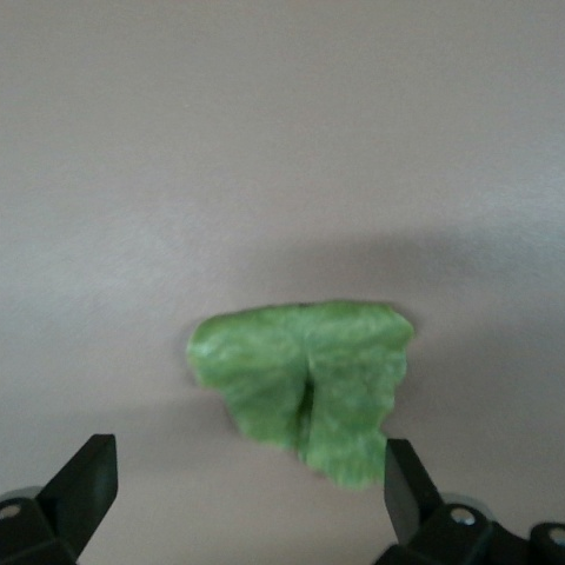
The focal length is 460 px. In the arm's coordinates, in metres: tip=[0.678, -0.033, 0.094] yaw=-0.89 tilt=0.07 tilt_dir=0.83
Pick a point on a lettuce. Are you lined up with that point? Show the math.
Lettuce: pixel (306, 383)
Spot straight below the gripper: (263, 397)
Error right in the image ≈ 0.024 m
Error up in the image ≈ 0.008 m
Image right, in the arm's axes = (cos(yaw), sin(yaw)) = (cos(-0.89), sin(-0.89)) = (0.629, -0.777)
Image up, in the arm's axes = (-sin(yaw), cos(yaw)) = (0.777, 0.629)
Move = error right × image right + error up × image up = 0.024 × (0.629, -0.777) + 0.008 × (0.777, 0.629) = (0.021, -0.014) m
Goal = tip + move = (0.678, -0.033) + (0.021, -0.014) = (0.699, -0.047) m
Length of the move = √(0.021² + (-0.014)²) = 0.025 m
Lined up (within 0.02 m)? 0.025 ≥ 0.02, so no
